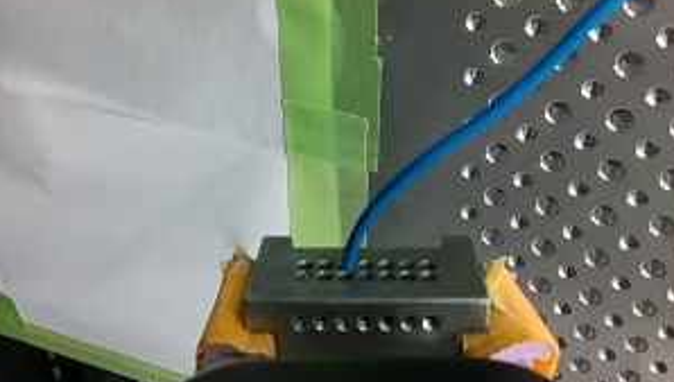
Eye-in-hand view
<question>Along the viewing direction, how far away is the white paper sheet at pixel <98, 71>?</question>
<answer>About 339 millimetres.</answer>
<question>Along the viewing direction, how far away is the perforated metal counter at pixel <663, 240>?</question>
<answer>About 247 millimetres.</answer>
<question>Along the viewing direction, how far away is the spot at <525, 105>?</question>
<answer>About 241 millimetres.</answer>
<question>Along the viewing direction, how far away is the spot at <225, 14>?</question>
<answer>About 279 millimetres.</answer>
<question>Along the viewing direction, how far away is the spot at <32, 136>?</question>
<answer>About 401 millimetres.</answer>
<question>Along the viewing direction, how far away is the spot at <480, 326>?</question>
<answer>About 116 millimetres.</answer>
